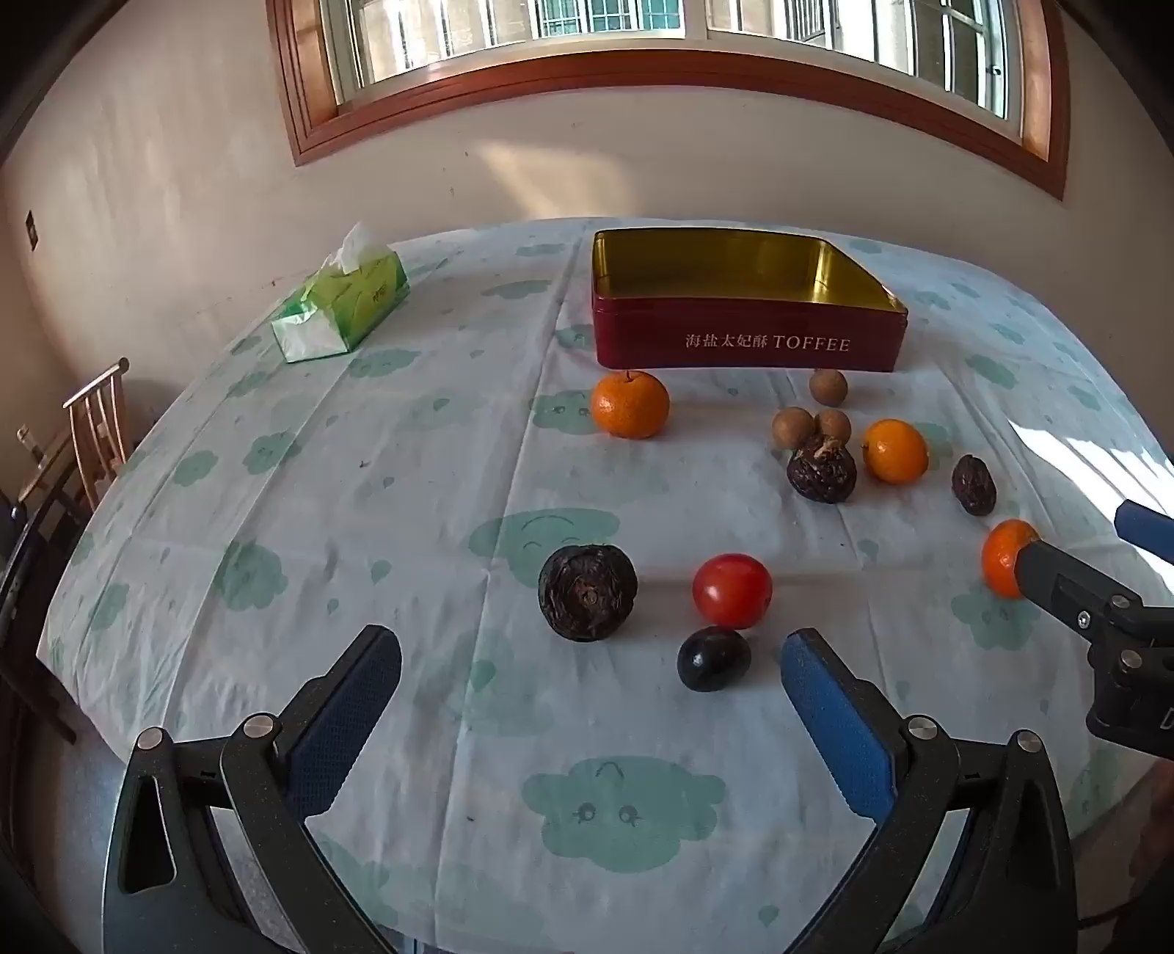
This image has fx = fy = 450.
Input: Which has the shorter real-world length, the dark wrinkled fruit near (x=585, y=584) or the green tissue pack? Format: JSON
Output: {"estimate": "dark wrinkled fruit"}
Input: Which horizontal direction should the green tissue pack be moved so that it is in the centre of the image, not off to one side? Format: JSON
Output: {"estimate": "right"}
Input: From the camera's viewpoint, does the dark wrinkled fruit near (x=585, y=584) sit closer or farther than the green tissue pack? Format: JSON
Output: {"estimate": "closer"}
Input: The red cherry tomato near (x=731, y=584) is fixed. To meet it, should the green tissue pack go farther from the camera or closer to the camera? Reply with one of those two words. Format: JSON
Output: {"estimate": "closer"}
